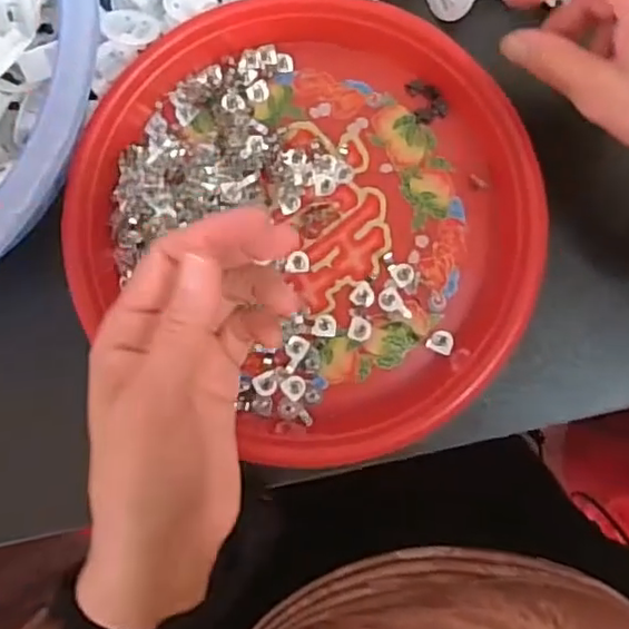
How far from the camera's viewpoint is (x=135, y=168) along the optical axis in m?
0.36

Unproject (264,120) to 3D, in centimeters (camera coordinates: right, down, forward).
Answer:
(-2.9, -11.1, 36.5)

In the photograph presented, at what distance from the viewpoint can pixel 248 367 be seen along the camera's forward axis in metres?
0.36

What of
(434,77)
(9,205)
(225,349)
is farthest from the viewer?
(434,77)

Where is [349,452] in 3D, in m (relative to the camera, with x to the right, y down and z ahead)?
(0.017, 0.068, 0.354)

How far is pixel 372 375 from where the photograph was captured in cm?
36.0

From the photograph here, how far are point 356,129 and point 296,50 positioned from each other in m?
0.06

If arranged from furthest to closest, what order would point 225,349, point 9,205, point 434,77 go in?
point 434,77
point 225,349
point 9,205

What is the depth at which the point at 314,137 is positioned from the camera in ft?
1.19

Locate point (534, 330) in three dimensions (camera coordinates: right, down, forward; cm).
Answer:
(12.4, 0.6, 38.5)

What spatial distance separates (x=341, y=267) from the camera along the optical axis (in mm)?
361

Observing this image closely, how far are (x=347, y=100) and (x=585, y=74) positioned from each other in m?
0.13

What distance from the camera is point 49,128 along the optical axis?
0.27 meters

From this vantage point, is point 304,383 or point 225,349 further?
point 304,383

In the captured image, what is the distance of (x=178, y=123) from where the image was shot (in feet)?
1.20

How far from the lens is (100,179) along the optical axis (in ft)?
1.15

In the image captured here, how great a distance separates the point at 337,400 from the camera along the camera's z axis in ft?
1.17

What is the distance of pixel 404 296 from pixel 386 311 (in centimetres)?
1.2

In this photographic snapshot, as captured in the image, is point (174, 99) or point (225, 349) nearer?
point (225, 349)

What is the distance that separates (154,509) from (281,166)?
0.19 meters

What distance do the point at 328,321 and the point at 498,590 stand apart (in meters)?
0.17

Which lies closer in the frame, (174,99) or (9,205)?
(9,205)
